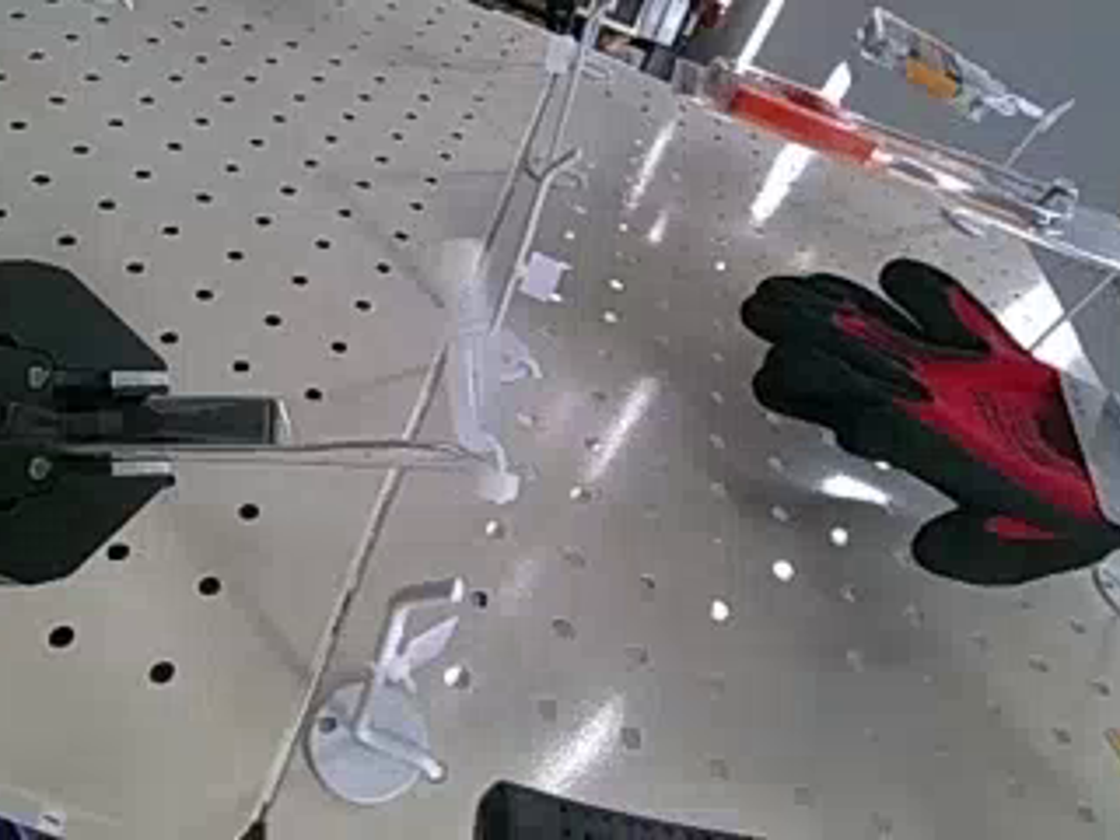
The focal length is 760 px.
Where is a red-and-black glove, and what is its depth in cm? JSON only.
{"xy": [932, 397], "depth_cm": 28.0}
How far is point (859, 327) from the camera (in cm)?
29.3
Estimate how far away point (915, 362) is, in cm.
28.8
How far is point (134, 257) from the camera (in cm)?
30.5
